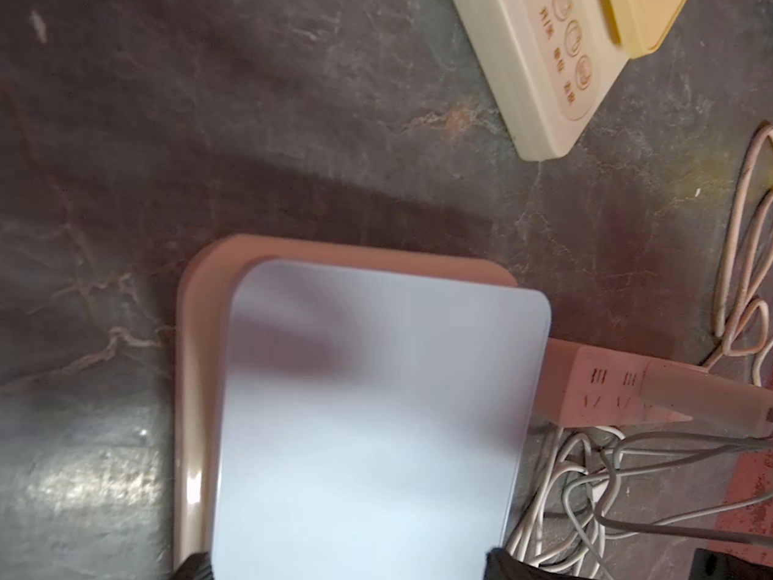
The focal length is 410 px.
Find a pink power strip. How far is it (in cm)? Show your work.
Pixel: (590, 378)
Edges: (612, 425), (626, 353)
Apparent size = sqrt((626 - 612)^2 + (425 - 353)^2) = 73 px
True size ≈ 4.3 cm
Depth = focal length * true size / apparent size = 410 * 4.3 / 73 = 24.2 cm
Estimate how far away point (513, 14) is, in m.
0.15
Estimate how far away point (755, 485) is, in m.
0.64
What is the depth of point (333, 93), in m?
0.14
